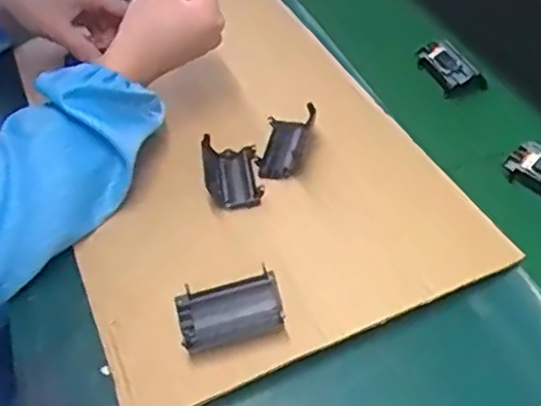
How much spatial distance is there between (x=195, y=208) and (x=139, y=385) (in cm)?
16.8

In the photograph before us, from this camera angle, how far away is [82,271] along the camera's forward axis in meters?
0.54

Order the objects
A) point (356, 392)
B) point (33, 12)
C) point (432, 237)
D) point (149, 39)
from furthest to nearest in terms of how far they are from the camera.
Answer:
point (33, 12) > point (149, 39) > point (432, 237) > point (356, 392)

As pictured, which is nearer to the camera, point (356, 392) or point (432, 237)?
point (356, 392)

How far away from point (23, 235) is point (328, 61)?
0.30 metres

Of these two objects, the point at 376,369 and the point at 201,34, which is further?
the point at 201,34

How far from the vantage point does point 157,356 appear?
465 mm

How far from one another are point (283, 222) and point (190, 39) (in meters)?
0.22

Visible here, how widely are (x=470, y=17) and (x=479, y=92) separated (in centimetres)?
68.7

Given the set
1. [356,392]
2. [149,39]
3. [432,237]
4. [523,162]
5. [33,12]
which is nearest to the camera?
[356,392]

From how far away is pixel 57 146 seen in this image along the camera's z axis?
1.796ft

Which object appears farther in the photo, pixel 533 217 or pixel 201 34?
pixel 201 34

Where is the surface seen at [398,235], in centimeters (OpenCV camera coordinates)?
(9.6, 2.4, 50.2)

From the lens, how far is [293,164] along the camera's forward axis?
0.58 metres

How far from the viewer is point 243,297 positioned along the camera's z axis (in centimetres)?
47.5

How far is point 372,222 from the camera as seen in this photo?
517 millimetres

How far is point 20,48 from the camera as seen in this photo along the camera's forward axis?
753 millimetres

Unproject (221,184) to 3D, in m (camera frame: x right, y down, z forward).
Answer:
(-0.042, -0.015, 0.576)

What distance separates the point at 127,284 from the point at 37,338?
73 millimetres

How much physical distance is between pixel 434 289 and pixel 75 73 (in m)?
0.34

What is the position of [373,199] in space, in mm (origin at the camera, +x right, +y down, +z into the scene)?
(81, -3, 529)

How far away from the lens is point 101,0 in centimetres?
72.0

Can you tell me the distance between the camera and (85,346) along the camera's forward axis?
487 millimetres
